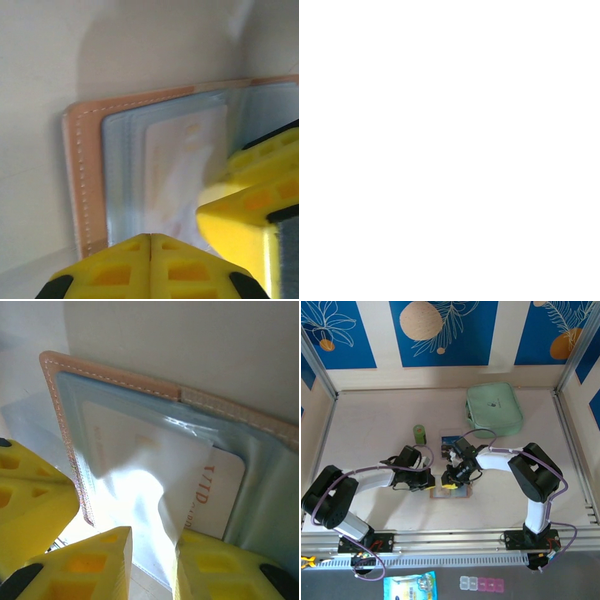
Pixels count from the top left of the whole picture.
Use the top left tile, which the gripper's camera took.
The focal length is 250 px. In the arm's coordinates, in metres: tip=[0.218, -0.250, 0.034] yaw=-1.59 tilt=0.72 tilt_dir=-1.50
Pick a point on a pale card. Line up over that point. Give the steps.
Pale card: pixel (185, 166)
Spot straight below the gripper: (128, 228)
Gap right in the image: about 0.033 m
Gap up in the image: about 0.019 m
Image right, in the arm's axes = (cos(yaw), sin(yaw)) = (cos(-1.59), sin(-1.59)) = (-0.019, -1.000)
Image up, in the arm's axes = (-sin(yaw), cos(yaw)) = (1.000, -0.019)
Move = gap right * image right + gap up * image up = 0.033 * (-0.019, -1.000) + 0.019 * (1.000, -0.019) = (0.018, -0.033) m
Goal = tip + move = (0.218, -0.250) + (0.018, -0.033) = (0.236, -0.283) m
Length of the move = sqrt(0.018^2 + (-0.033)^2) = 0.038 m
Lined up before the move (within 0.02 m)? 0.038 >= 0.02, so no
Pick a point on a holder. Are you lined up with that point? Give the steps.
Holder: pixel (77, 180)
Spot straight below the gripper: (128, 228)
Gap right in the image: about -0.019 m
Gap up in the image: about 0.030 m
Image right, in the arm's axes = (cos(yaw), sin(yaw)) = (cos(-1.59), sin(-1.59)) = (-0.019, -1.000)
Image up, in the arm's axes = (-sin(yaw), cos(yaw)) = (1.000, -0.019)
Move = gap right * image right + gap up * image up = -0.019 * (-0.019, -1.000) + 0.030 * (1.000, -0.019) = (0.030, 0.018) m
Goal = tip + move = (0.218, -0.250) + (0.030, 0.018) = (0.248, -0.232) m
Length of the move = sqrt(0.030^2 + 0.018^2) = 0.035 m
Lined up (within 0.02 m)? 0.035 >= 0.02, so no
